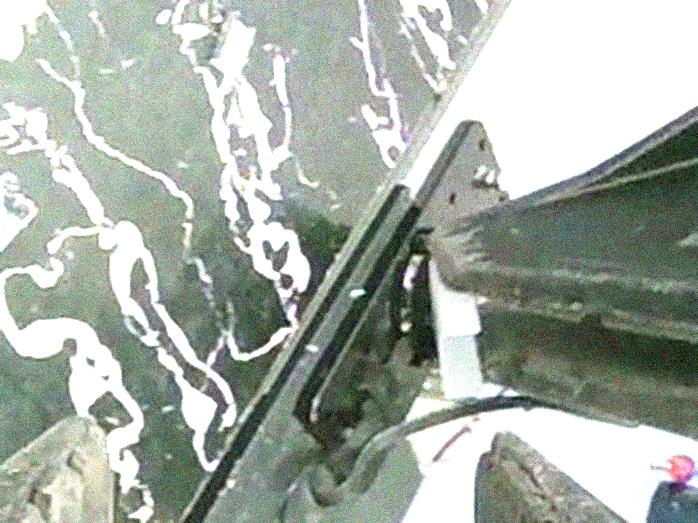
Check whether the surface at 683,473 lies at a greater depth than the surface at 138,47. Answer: yes
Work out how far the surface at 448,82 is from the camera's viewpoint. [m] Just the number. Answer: 0.600
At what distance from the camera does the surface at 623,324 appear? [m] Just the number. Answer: 0.170
